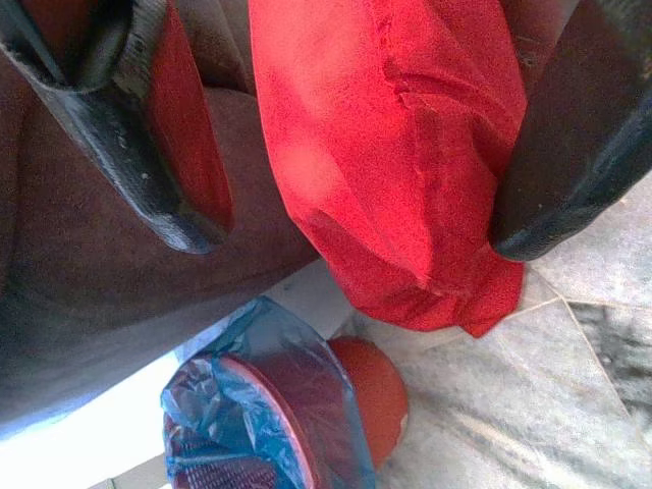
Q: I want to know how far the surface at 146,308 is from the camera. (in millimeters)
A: 288 millimeters
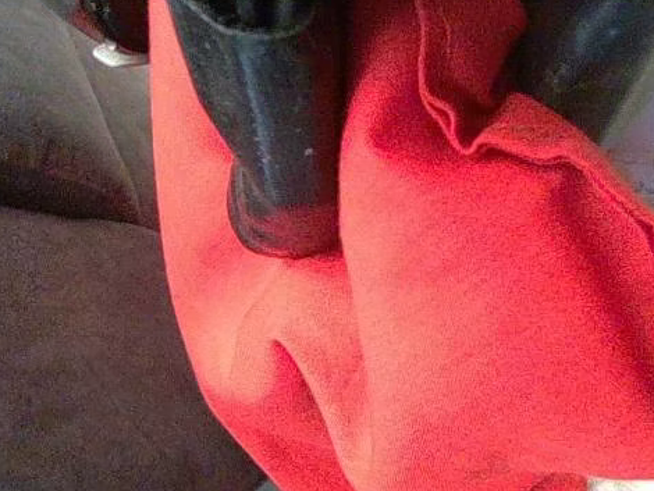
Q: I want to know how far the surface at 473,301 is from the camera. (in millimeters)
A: 54 millimeters
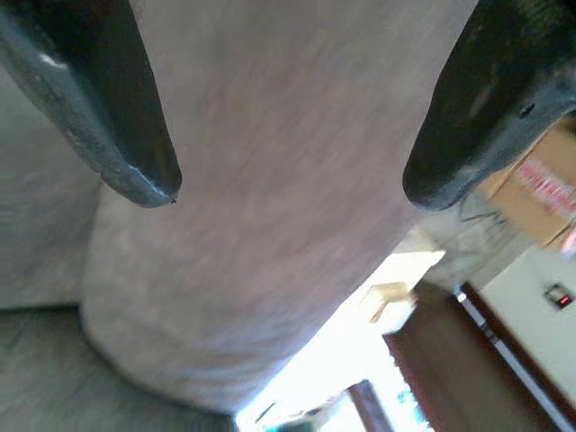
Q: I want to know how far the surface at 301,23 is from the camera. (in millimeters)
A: 197 millimeters
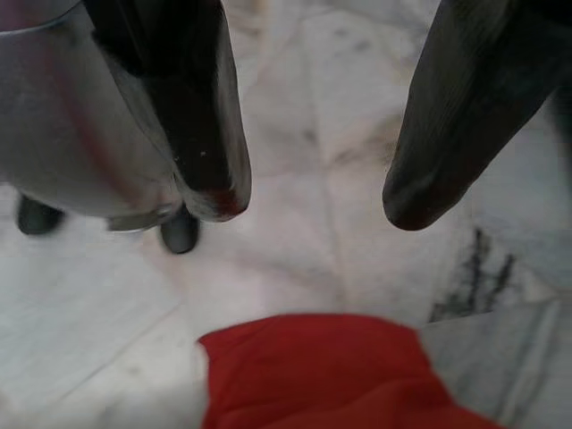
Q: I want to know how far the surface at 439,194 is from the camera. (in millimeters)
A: 79 millimeters
